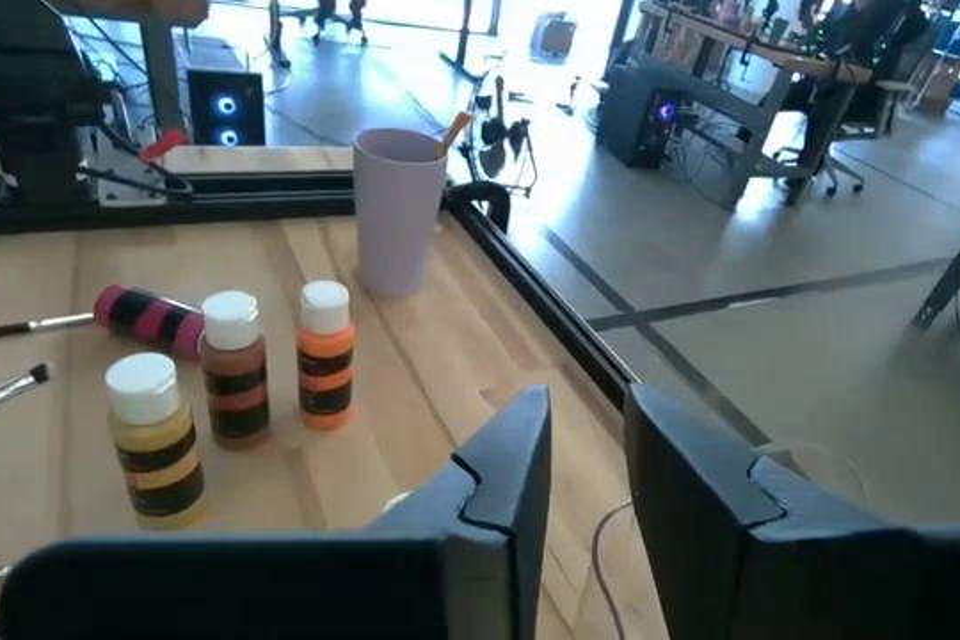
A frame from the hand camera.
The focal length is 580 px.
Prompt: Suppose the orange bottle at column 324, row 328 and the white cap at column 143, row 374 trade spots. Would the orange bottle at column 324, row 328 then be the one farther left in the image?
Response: yes

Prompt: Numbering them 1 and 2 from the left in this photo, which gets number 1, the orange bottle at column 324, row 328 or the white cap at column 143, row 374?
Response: the white cap

